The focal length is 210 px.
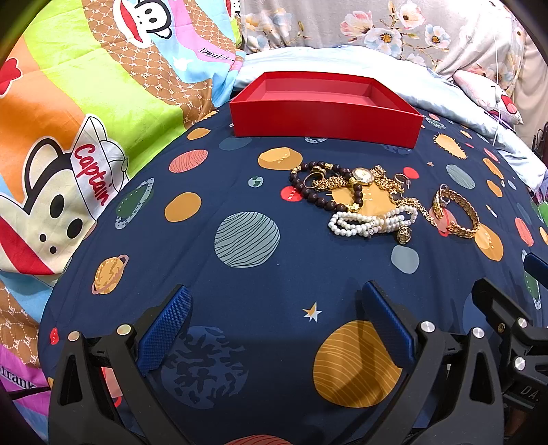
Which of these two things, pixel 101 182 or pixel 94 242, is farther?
pixel 101 182

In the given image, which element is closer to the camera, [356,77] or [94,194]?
[94,194]

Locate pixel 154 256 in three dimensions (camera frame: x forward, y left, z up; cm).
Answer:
(14.0, 9.1, -2.6)

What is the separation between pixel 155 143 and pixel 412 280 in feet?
1.113

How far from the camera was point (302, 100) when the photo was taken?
0.672ft

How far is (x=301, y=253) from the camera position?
0.452 feet

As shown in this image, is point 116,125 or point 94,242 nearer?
point 94,242

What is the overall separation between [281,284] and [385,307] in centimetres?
6.3

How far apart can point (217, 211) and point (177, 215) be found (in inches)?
1.46

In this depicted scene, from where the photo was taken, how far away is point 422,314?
10.0 cm

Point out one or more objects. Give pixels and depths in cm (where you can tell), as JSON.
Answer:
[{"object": "white pearl bracelet", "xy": [370, 223]}, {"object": "dark bead bracelet", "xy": [317, 199]}, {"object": "gold watch", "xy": [362, 175], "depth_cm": 18.2}, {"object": "empty red tray", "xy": [325, 119], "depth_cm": 22.0}, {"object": "colourful cartoon-monkey blanket", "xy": [69, 136]}, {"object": "gold bangle", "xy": [459, 213]}]

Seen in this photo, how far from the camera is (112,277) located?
128 millimetres

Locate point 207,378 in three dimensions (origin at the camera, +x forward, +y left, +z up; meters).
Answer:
(0.086, 0.036, -0.083)

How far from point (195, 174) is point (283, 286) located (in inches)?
5.88

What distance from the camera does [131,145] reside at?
0.213 metres

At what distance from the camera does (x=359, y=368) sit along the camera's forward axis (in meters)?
0.086

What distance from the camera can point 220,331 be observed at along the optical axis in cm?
10.6

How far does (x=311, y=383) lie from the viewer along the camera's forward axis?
0.084 m
